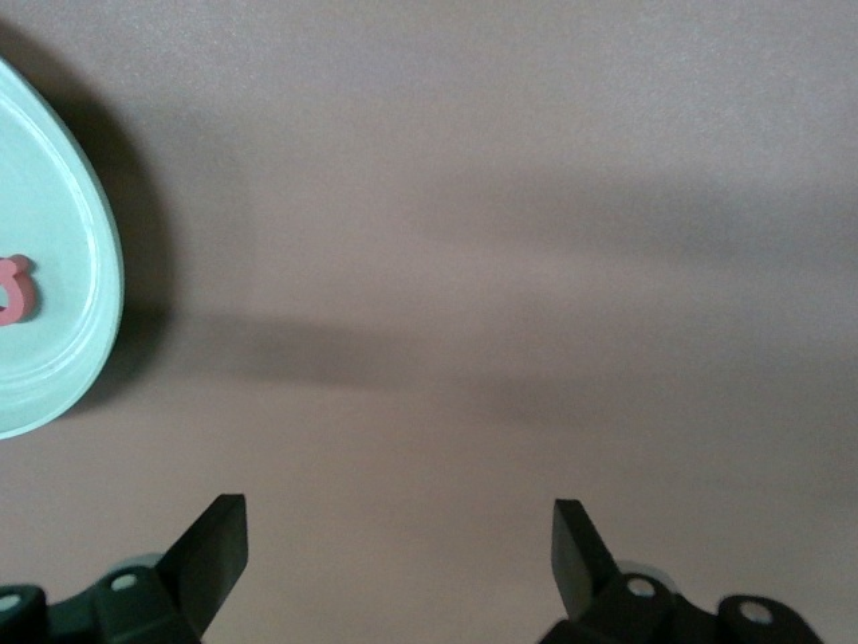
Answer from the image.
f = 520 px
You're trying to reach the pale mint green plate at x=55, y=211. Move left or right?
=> left
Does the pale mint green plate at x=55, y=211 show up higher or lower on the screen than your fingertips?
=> higher
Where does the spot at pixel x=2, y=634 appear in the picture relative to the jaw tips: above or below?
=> below
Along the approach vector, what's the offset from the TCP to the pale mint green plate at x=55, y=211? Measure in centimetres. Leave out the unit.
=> 7.7
